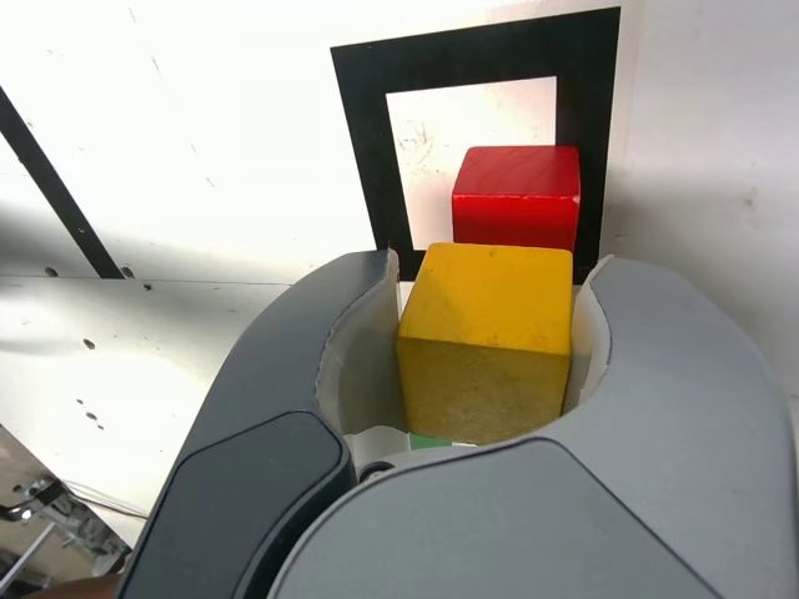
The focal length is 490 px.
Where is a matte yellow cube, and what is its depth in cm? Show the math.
Position in the image: (483, 333)
Edge pixels: (397, 340), (569, 348)
Span in pixels = √((569 - 397)² + (348 - 340)²) = 172 px
True span ≈ 3.9 cm
Depth = focal length · true span / span in pixels = 490 · 3.9 / 172 = 11.1 cm
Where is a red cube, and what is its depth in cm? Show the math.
Position in the image: (517, 192)
Edge pixels: (453, 192), (578, 199)
Span in pixels = √((578 - 453)² + (199 - 192)²) = 125 px
True span ≈ 3.9 cm
Depth = focal length · true span / span in pixels = 490 · 3.9 / 125 = 15.3 cm
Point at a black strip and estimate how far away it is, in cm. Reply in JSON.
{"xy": [101, 262], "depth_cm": 29.3}
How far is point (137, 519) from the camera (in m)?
0.582
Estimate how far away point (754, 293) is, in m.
0.194
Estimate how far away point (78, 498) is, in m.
0.587
